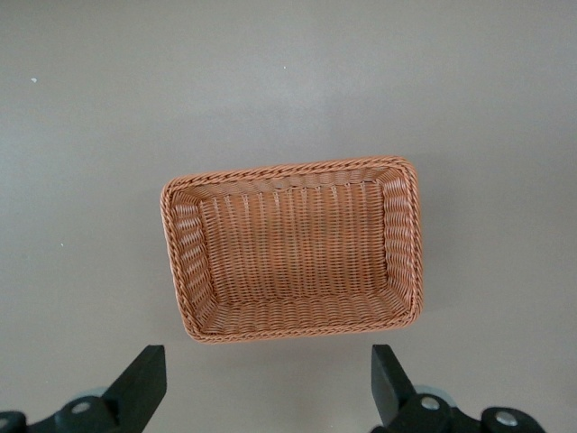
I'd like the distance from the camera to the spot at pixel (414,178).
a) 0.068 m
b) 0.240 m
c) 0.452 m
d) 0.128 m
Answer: c
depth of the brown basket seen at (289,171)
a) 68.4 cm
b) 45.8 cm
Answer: b
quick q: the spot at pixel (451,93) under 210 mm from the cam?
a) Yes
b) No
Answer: b
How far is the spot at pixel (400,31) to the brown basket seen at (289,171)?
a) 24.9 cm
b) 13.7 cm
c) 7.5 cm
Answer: a
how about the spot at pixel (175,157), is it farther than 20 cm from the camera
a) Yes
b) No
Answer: a
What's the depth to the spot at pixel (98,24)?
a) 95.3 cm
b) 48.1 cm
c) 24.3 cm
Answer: b
